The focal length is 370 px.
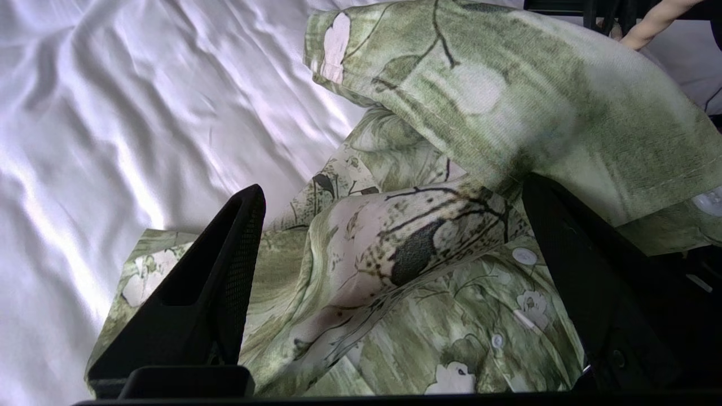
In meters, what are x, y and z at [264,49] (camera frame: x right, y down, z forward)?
(-0.098, -0.166, 0.380)

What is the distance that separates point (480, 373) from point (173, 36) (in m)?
0.428

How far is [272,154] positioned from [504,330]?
0.892ft

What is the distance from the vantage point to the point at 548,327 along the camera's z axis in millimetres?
361

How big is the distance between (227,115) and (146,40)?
0.109m

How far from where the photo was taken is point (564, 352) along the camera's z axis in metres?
0.367

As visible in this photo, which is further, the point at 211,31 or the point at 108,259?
the point at 211,31

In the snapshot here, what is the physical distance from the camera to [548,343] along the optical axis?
35.7 centimetres

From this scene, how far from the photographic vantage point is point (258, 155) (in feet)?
1.102

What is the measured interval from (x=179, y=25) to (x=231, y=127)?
4.83 inches

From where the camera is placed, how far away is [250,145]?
33.8cm

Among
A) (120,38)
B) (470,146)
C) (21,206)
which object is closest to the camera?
(470,146)

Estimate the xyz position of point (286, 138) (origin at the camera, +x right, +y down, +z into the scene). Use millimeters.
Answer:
(-69, -67, 352)

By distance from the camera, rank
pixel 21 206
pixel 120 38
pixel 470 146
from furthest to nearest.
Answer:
pixel 120 38 > pixel 21 206 > pixel 470 146

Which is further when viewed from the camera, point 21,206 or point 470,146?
point 21,206

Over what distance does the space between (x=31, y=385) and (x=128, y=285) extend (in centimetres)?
7.9

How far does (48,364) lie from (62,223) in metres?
0.097

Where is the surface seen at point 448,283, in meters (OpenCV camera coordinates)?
(0.083, 0.069, 0.341)

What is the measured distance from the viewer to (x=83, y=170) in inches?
11.30

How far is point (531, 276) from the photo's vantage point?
1.211ft

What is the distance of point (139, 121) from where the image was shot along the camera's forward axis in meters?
0.321

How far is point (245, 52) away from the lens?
14.66 inches

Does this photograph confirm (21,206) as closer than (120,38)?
Yes
